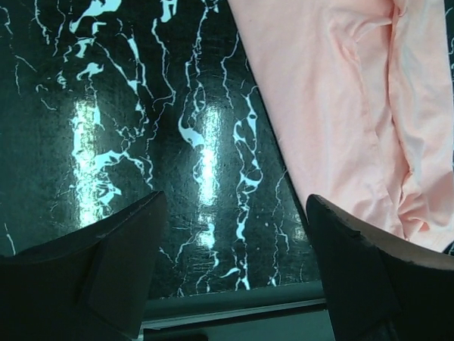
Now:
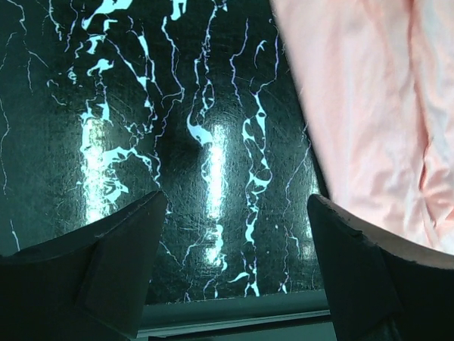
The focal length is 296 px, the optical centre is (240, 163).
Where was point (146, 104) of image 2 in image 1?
[137, 108]
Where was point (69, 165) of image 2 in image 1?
[61, 169]
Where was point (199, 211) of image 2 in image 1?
[191, 211]
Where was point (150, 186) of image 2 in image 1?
[143, 188]
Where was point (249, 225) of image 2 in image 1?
[240, 223]
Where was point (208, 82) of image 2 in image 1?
[199, 85]
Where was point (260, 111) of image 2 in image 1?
[251, 112]
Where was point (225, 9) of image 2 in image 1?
[216, 10]
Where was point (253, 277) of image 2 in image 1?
[243, 272]
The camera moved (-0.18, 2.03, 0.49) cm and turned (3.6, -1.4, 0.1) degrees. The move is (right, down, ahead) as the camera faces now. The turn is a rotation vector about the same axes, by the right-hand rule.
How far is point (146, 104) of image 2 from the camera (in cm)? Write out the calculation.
In image 1: (137, 108)
Lens distortion: small
With the camera's turn undone = (137, 108) rotated by (-3.6, 1.4, -0.1) degrees = (146, 128)
Disparity in y = 128 - 104 = 24 px
Pixels from centre = 128 - 163 = -35 px
Depth = (focal length * move down - pixels from centre * move ahead) / disparity = (296 * 2.03 - (-35) * 0.49) / 24 = (600.88 - (-17.15)) / 24 = 618.03 / 24 = 25.8 cm
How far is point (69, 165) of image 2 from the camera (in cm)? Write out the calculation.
In image 1: (61, 169)
Lens distortion: small
With the camera's turn undone = (61, 169) rotated by (-3.6, 1.4, -0.1) degrees = (70, 188)
Disparity in y = 188 - 165 = 23 px
Pixels from centre = 188 - 163 = 25 px
Depth = (focal length * move down - pixels from centre * move ahead) / disparity = (296 * 2.03 - 25 * 0.49) / 23 = (600.88 - 12.25) / 23 = 588.63 / 23 = 25.6 cm
